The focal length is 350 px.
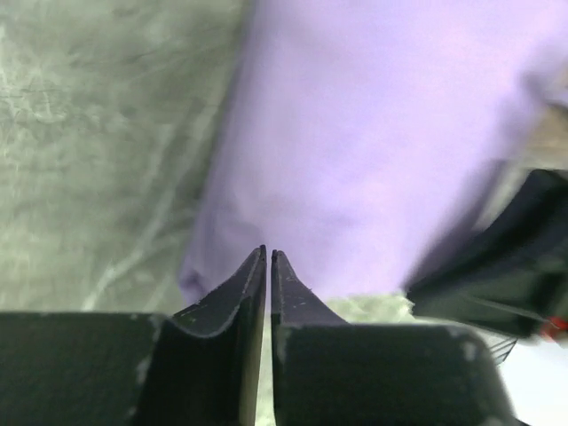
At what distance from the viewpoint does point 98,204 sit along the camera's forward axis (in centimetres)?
14.4

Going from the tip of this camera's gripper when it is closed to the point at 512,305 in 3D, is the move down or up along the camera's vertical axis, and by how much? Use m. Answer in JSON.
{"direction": "down", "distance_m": 0.042}

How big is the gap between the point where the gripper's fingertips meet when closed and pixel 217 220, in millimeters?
41

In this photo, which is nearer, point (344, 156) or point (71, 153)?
point (71, 153)

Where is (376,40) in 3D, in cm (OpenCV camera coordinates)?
(4.6, -8.5, 16.7)

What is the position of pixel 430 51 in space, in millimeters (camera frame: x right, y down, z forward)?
(80, -88, 185)

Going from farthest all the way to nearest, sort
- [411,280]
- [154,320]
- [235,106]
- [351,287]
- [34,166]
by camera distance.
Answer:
1. [411,280]
2. [351,287]
3. [235,106]
4. [34,166]
5. [154,320]

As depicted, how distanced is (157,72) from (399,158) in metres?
0.141

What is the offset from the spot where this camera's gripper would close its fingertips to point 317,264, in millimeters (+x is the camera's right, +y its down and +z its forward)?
(27, 12, 63)

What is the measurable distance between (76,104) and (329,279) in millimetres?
165

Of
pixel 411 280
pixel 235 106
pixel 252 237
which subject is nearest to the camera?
pixel 235 106

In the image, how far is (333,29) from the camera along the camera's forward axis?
15.6cm

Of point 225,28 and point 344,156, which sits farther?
point 344,156

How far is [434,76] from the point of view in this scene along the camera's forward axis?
0.637 feet

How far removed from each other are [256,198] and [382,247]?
0.101m

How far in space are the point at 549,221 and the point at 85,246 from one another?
0.267 m

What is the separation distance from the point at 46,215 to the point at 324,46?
138 mm

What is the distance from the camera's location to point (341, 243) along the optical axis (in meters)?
0.212

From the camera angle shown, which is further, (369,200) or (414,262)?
(414,262)

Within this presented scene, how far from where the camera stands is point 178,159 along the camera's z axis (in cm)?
15.3

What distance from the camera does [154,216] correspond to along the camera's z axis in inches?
6.29

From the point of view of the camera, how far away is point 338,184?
0.193 meters

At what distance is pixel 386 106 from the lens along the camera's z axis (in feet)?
0.615

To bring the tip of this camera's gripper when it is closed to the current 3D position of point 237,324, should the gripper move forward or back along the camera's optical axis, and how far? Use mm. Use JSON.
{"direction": "back", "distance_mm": 77}

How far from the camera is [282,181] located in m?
0.179

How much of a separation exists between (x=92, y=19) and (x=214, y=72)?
0.151 feet

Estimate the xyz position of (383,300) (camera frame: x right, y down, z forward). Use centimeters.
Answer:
(9.3, 7.9, 31.9)
